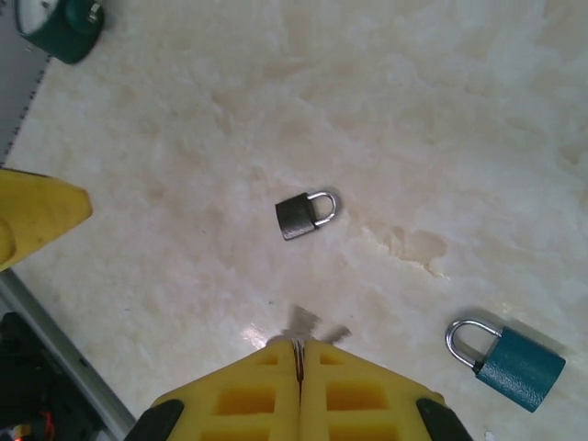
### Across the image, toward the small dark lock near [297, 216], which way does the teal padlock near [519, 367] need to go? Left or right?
left

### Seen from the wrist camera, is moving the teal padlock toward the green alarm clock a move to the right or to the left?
left

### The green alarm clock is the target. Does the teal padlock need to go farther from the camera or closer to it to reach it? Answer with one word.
farther

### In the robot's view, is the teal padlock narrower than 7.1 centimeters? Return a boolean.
true

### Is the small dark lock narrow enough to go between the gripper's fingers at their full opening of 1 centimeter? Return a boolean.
false

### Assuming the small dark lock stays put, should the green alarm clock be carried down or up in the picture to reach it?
down

